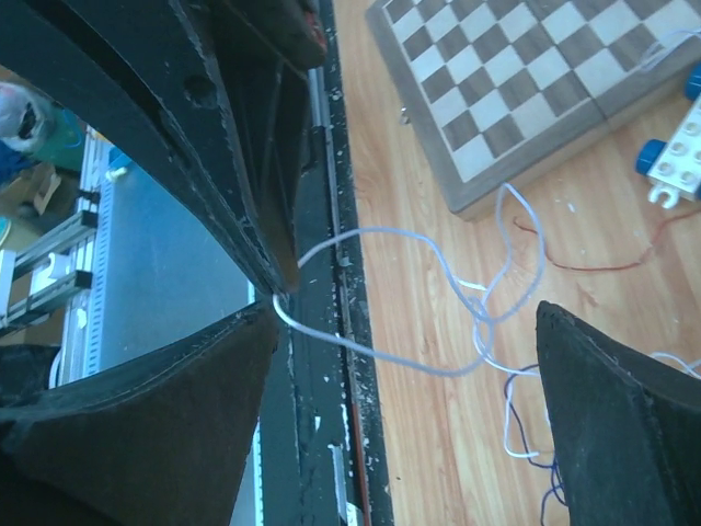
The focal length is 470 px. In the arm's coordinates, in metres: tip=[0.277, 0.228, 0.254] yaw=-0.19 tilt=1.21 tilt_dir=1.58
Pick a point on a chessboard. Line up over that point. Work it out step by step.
Chessboard: at (518, 77)
Where the gripper would land: (567, 363)
Gap right in the picture ≈ -0.015 m
Gap up in the picture ≈ 0.241 m
Picture right, in the arm's axes = (cos(yaw), sin(yaw)) = (cos(-0.19), sin(-0.19)) = (0.982, -0.189)
Picture up, in the arm's axes = (-sin(yaw), cos(yaw)) = (0.189, 0.982)
Move = gap right × picture right + gap up × picture up = -0.015 × (0.982, -0.189) + 0.241 × (0.189, 0.982) = (0.031, 0.239) m
Target = tip + move = (0.277, 0.228) + (0.031, 0.239) = (0.308, 0.467) m
Distance to move = √(0.031² + 0.239²) = 0.241 m
Lined up before the move (within 0.02 m)? 0.241 ≥ 0.02, so no
